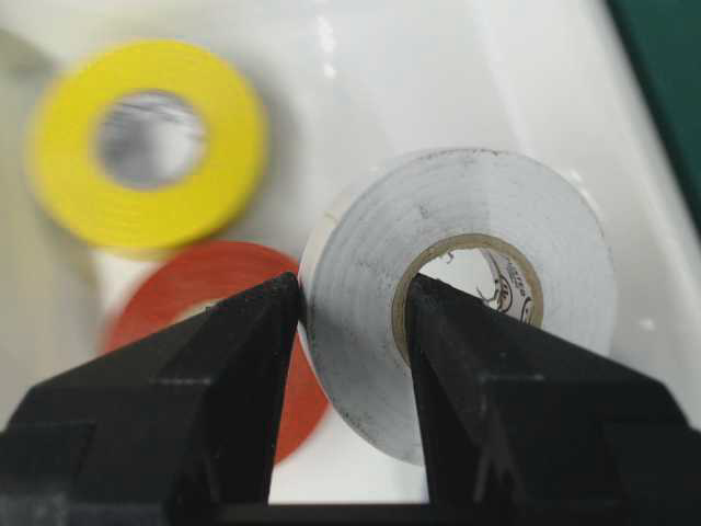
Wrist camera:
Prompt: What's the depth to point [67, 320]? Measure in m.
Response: 0.24 meters

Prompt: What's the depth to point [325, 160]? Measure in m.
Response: 0.26 meters

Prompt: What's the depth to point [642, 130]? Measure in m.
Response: 0.25 meters

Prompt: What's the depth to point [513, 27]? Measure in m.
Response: 0.27 meters

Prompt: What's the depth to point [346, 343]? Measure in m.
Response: 0.14 meters

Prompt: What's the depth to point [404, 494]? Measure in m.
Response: 0.24 meters

